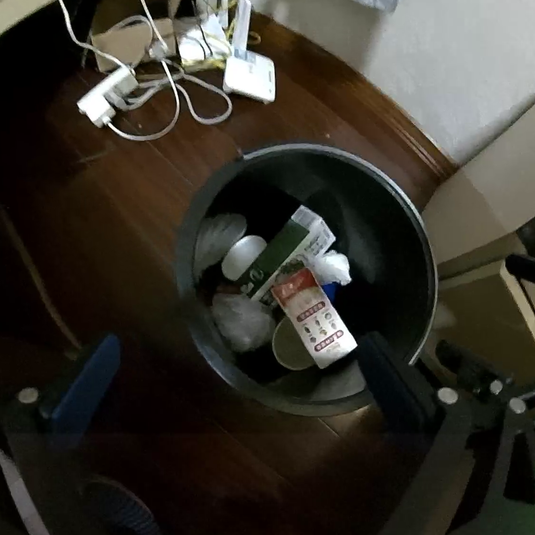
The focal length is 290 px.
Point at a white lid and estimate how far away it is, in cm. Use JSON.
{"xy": [244, 253], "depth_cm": 40.2}
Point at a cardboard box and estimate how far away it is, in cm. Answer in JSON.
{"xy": [125, 46], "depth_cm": 51.7}
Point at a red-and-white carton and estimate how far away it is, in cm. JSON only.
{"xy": [315, 321], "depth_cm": 31.0}
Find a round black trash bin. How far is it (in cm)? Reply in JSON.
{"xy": [191, 307], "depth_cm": 21.4}
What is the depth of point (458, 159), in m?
0.483
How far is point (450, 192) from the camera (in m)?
0.442
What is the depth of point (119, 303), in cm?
44.7
